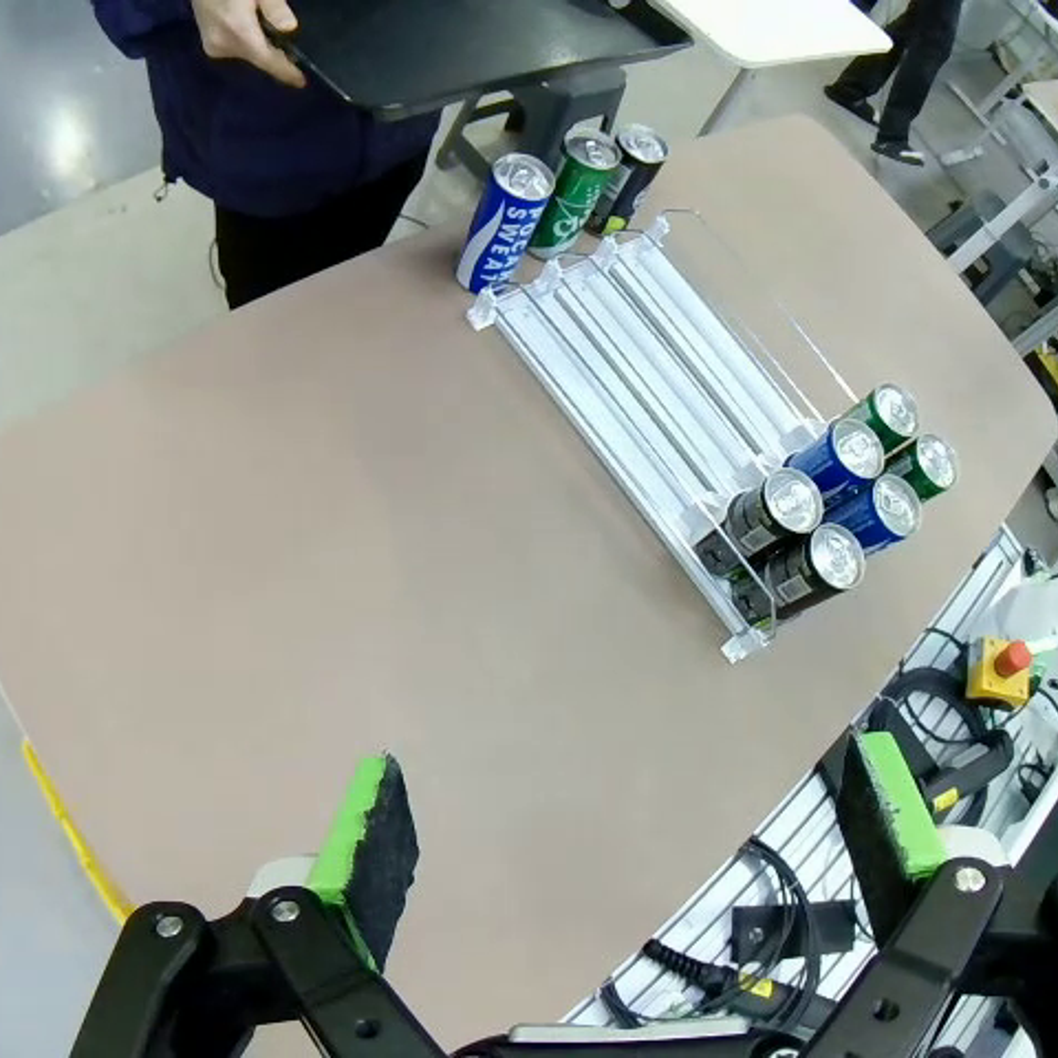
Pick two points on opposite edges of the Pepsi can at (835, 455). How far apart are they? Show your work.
Physical size ≈ 5.0 cm
Opposite edges: (820, 437), (861, 486)
Size in pixels = √((861 - 820)² + (486 - 437)²) = 64 px
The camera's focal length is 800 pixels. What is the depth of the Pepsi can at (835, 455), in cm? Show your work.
Depth = focal length × physical size / size in pixels = 800 × 5.0 / 64 = 62.5 cm
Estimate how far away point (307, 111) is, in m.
0.69
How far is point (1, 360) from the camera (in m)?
1.37
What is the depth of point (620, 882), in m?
0.56
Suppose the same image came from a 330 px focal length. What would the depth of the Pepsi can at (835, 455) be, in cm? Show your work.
Depth = focal length × physical size / size in pixels = 330 × 5.0 / 64 = 25.8 cm
